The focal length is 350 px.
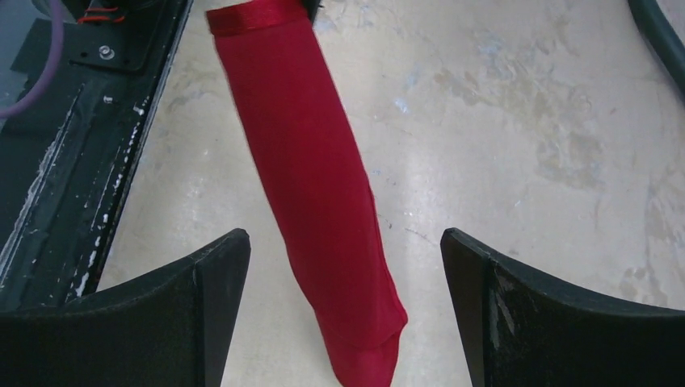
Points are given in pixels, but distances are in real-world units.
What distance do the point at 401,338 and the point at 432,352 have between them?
0.029m

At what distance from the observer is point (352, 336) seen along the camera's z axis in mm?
197

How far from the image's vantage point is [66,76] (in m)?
0.337

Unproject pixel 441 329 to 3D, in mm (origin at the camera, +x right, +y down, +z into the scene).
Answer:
(82, 116, 310)

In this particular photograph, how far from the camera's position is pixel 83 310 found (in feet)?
0.207

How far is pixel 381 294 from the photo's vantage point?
18.3cm

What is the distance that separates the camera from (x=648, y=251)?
1.195 feet

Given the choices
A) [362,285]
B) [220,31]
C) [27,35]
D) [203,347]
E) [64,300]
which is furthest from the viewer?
[27,35]

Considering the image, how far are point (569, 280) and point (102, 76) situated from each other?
503 mm

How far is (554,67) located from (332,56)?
0.915 feet

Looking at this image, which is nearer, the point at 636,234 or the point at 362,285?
the point at 362,285

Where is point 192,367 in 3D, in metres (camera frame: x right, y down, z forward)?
(-0.043, 0.046, 0.096)

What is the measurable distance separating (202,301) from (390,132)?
0.301m

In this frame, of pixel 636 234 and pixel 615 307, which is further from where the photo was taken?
pixel 636 234

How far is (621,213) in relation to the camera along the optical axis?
0.375 meters

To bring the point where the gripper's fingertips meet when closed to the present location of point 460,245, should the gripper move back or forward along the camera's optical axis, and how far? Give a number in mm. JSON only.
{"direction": "back", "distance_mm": 22}

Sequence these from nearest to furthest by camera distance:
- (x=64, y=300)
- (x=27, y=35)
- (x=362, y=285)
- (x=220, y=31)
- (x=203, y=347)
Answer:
1. (x=203, y=347)
2. (x=220, y=31)
3. (x=362, y=285)
4. (x=64, y=300)
5. (x=27, y=35)

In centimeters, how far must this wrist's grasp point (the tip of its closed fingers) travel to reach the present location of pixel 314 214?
1.6

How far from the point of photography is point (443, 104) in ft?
1.289

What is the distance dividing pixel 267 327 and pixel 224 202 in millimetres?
119

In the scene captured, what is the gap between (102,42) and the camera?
35.2 centimetres

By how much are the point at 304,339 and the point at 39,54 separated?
37.7cm

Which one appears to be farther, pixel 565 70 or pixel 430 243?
pixel 565 70

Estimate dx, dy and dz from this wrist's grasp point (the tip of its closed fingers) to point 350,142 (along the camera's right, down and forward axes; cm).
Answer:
(0.2, -4.0, 0.4)

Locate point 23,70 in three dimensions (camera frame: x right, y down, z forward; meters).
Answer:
(-0.313, -0.124, 0.334)

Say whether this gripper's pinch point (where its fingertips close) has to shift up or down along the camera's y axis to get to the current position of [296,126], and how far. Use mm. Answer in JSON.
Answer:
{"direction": "up", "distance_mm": 43}

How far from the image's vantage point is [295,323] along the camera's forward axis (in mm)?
297
